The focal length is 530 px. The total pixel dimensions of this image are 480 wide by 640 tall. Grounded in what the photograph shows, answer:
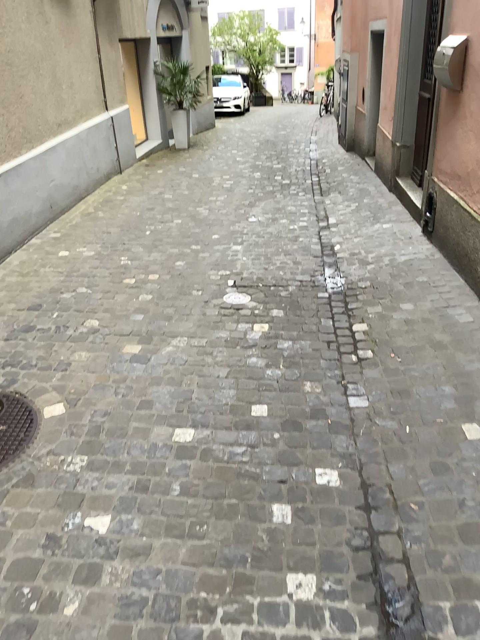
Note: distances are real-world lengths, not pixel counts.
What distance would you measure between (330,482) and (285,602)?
53cm

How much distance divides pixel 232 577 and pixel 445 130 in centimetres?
340

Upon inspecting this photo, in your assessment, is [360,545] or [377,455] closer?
[360,545]

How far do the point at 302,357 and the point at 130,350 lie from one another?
3.16 ft

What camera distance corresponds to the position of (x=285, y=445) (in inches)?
87.9

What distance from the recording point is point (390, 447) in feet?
7.18

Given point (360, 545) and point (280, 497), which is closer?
point (360, 545)

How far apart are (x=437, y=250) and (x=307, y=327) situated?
60.1 inches

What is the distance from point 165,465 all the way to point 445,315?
1.93 m

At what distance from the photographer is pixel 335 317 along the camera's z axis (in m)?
3.27

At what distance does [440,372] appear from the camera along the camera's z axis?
2635mm

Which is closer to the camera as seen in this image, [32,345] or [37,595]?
[37,595]

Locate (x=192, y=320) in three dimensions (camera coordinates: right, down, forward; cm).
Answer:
(-29, 4, 329)

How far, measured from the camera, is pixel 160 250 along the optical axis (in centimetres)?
440

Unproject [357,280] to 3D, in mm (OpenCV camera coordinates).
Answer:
(836, -233, 3742)

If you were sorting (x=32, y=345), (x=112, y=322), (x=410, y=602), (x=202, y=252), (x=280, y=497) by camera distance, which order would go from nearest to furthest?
(x=410, y=602) → (x=280, y=497) → (x=32, y=345) → (x=112, y=322) → (x=202, y=252)

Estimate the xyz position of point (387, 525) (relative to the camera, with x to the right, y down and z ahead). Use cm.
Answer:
(52, 74, 185)

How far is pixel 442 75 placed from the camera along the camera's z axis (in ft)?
12.1

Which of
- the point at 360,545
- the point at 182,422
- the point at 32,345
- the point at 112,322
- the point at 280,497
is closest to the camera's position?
the point at 360,545

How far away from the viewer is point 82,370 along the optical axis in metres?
2.81

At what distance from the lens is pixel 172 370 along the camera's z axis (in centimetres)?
279

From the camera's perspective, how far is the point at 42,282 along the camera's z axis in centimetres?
390

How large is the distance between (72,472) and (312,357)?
1.37 metres
